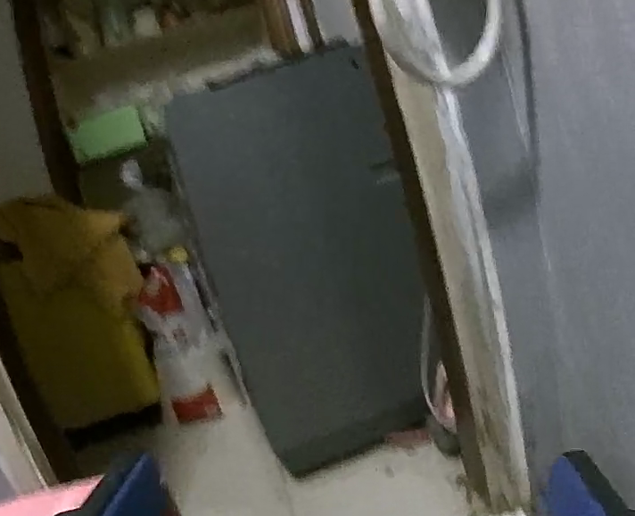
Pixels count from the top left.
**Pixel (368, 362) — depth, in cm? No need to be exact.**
115

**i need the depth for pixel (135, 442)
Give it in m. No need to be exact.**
1.58

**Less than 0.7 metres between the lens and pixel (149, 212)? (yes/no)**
No

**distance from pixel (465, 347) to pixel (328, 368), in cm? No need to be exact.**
39

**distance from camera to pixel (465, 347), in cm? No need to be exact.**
81

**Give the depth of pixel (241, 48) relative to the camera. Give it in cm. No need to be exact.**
189

